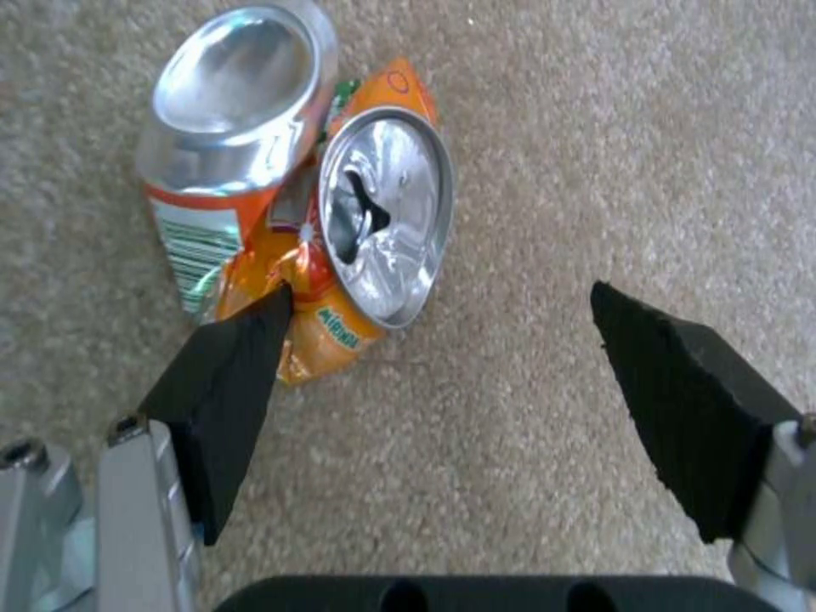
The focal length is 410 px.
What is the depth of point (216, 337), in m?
0.091
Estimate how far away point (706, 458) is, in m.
0.083
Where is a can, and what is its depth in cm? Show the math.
Pixel: (242, 94)
Edge pixels: (154, 88), (283, 179)
Size in the image = √((283 − 154)² + (179 − 88)²) = 158 px
Physical size ≈ 4.2 cm
Depth = focal length × physical size / size in the image = 410 × 4.2 / 158 = 10.9 cm
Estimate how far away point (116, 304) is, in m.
0.129
